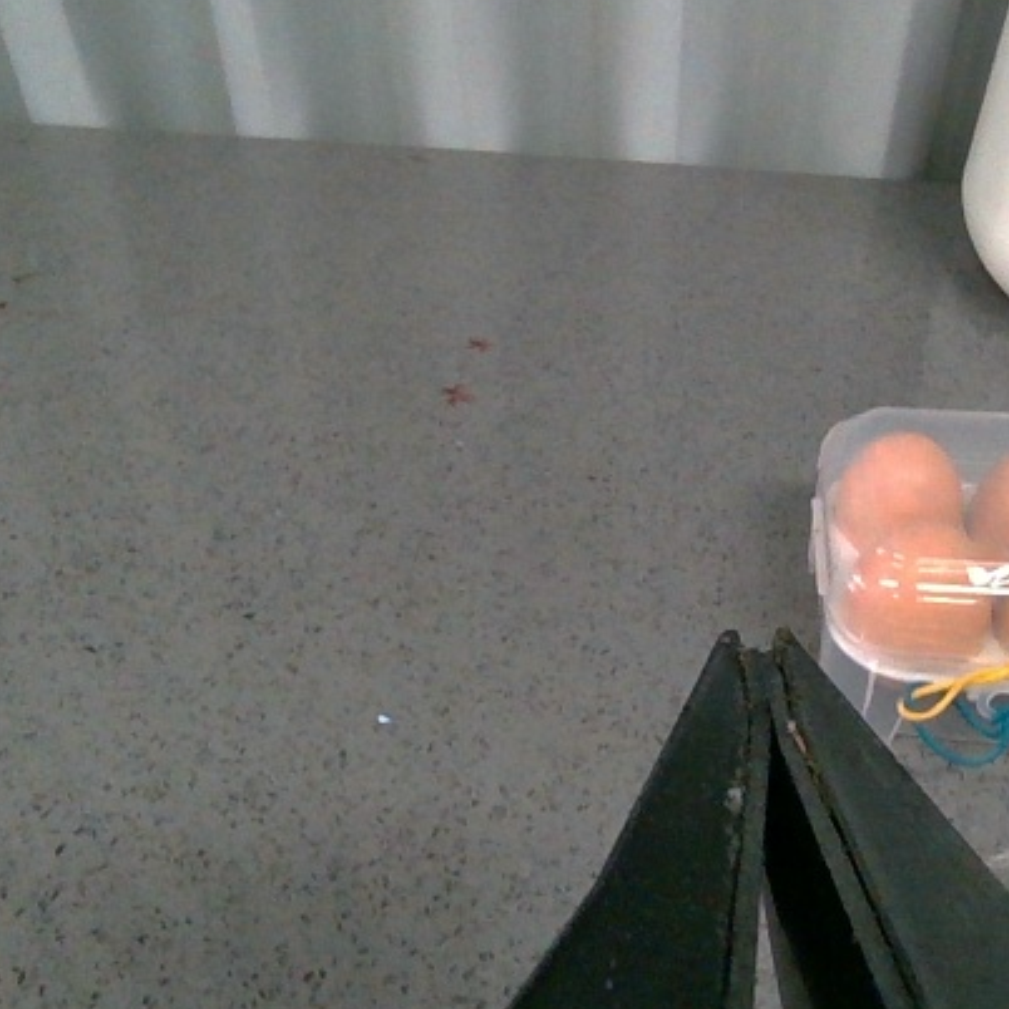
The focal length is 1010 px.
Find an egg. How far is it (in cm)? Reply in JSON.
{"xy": [912, 606], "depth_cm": 28.6}
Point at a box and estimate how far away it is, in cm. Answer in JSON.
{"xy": [990, 560], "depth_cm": 29.4}
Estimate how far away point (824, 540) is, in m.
0.323
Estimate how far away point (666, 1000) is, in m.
0.057
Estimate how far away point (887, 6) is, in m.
0.672
